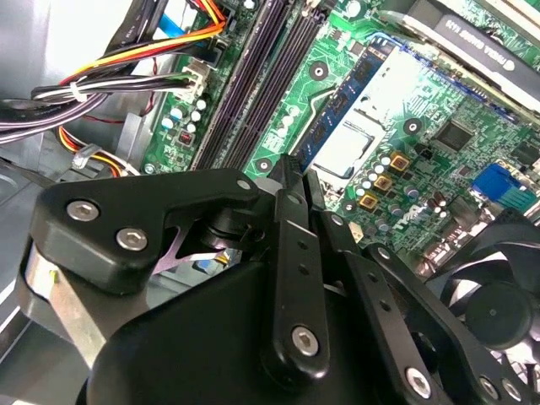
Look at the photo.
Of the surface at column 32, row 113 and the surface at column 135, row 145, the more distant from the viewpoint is the surface at column 135, row 145.
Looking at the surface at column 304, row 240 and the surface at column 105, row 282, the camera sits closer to the surface at column 105, row 282.
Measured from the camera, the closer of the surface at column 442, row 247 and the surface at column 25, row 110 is the surface at column 25, row 110.
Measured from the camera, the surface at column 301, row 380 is 6.0 cm away.
